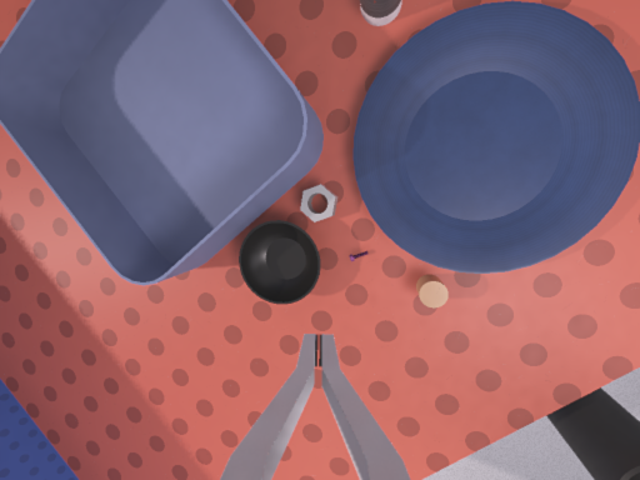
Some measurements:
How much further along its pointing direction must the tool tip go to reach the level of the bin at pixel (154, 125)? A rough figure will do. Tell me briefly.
About 28 centimeters.
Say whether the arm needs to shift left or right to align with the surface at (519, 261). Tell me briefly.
Hmm, right.
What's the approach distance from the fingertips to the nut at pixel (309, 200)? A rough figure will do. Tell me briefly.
21 centimeters in the pointing direction.
